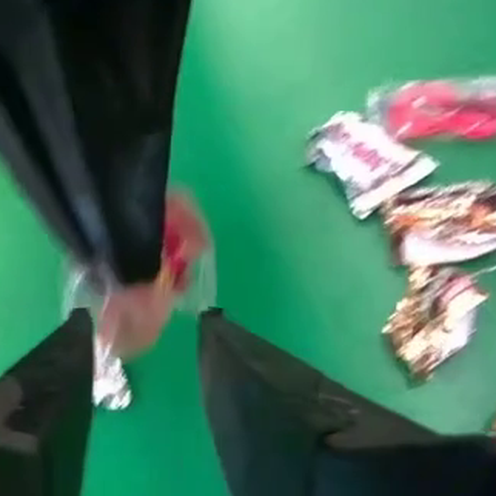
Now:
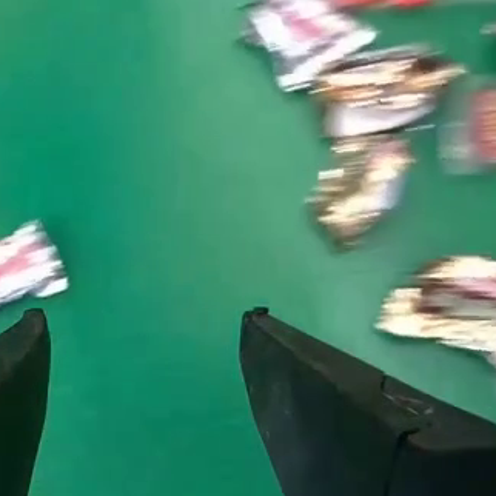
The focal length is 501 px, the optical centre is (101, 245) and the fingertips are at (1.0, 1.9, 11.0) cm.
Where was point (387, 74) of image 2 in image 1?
[457, 208]
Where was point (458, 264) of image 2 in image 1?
out of view
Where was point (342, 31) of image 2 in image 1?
[407, 162]
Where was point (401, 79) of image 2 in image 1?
[471, 213]
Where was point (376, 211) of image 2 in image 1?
[453, 349]
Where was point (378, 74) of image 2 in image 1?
[448, 207]
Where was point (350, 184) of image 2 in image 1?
[426, 315]
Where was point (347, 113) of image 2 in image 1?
[419, 243]
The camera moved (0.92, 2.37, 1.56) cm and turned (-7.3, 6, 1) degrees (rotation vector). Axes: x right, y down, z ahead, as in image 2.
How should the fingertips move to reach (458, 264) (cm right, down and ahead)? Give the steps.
In image 1: out of view, so can't triangulate
Depth ≈ 16.2 cm
Right of the camera ≈ 11.7 cm
Down from the camera ≈ 0.6 cm
From the fingertips = (right, down, depth) − fingertips = (11.7, 0.6, 16.2) − (1.0, 1.9, 11.0) = (10.7, -1.3, 5.2) cm
Between the fingers? no
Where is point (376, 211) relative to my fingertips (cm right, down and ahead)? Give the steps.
In image 1: (453, 349)
Lens distortion: small
Without the rotation = (453, 349) rotated by (7.3, -6, -1) degrees = (376, 274)
Parallax in y = 274 − 211 = 63 px
Pixels from centre = 274 − 245 = 29 px
Depth = (focal length × move down − pixels from centre × move ahead) / parallax = (501 × 2.37 − 29 × 1.56) / 63 = (1187.37 − 45.24) / 63 = 1142.13 / 63 = 18.1 cm
Right of the camera = (x − centre x) × depth / focal length = (376 − 101) × 18.1 / 501 = 9.9 cm
Down from the camera = (y − centre y) × depth / focal length = (211 − 245) × 18.1 / 501 = -1.2 cm
From the fingertips = (right, down, depth) − fingertips = (9.9, -1.2, 18.1) − (1.0, 1.9, 11.0) = (8.9, -3.1, 7.1) cm
Between the fingers? no
